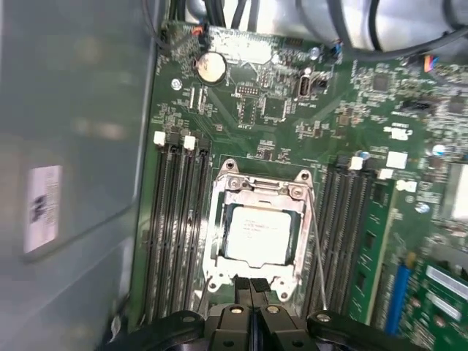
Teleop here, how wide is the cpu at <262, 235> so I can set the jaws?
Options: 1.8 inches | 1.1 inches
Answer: 1.8 inches
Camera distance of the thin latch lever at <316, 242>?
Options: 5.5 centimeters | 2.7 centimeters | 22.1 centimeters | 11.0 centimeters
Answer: 22.1 centimeters
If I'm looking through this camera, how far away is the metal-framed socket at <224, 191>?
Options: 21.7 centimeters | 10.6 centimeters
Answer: 21.7 centimeters
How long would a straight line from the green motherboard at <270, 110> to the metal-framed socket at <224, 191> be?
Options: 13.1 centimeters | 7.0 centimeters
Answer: 7.0 centimeters
